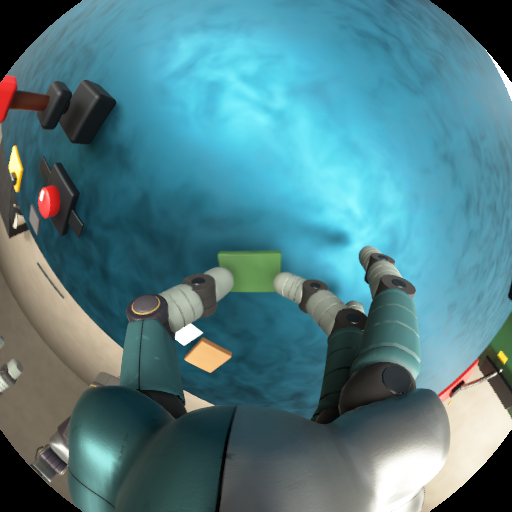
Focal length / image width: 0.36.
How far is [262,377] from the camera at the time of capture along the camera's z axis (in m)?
0.327

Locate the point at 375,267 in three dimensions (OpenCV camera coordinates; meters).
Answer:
(0.099, 0.010, 0.133)

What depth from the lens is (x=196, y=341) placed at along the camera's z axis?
29.0cm

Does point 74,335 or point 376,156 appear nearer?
point 376,156

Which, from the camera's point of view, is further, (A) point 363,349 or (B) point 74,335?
(B) point 74,335

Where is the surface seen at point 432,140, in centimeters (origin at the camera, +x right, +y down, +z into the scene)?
(26.7, -17.5, 15.0)

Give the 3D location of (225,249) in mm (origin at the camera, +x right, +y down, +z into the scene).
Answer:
(-37, -8, 225)

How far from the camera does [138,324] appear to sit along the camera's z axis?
0.099 metres

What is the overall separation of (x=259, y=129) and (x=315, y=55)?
13.9cm

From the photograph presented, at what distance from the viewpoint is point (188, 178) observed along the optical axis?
19.3 centimetres

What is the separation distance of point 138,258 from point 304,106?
0.294 m

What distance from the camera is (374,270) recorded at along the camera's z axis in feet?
0.429

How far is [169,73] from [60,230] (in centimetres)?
30.9

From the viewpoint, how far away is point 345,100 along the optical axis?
0.149 metres

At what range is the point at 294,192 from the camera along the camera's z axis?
198 millimetres

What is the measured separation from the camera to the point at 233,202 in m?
0.204

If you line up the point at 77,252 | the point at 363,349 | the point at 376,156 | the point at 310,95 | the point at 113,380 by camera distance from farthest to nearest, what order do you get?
the point at 113,380 > the point at 77,252 > the point at 376,156 > the point at 310,95 > the point at 363,349

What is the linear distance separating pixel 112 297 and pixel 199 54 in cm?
40.7

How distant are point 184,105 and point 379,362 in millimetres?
275

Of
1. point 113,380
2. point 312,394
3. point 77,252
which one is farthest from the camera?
point 113,380

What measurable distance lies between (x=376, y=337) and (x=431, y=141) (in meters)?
0.310

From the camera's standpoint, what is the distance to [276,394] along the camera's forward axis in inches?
14.14

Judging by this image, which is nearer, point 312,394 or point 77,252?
point 77,252
